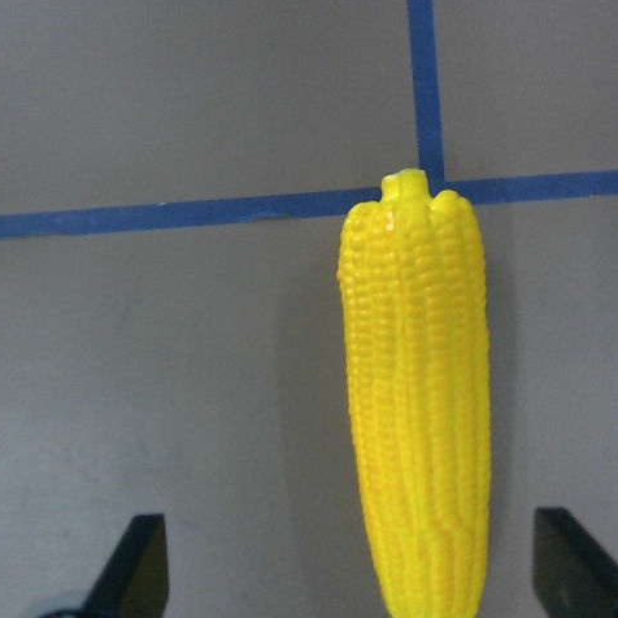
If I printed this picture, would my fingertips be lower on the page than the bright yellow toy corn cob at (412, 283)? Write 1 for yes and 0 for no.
1.
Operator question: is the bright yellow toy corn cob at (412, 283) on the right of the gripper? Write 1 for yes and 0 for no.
1
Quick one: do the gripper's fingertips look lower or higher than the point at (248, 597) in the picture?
The gripper's fingertips are higher in the picture.
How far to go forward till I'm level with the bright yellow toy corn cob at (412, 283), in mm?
Along the gripper's pointing direction, the bright yellow toy corn cob at (412, 283) lies ahead of the fingertips by 38 millimetres.
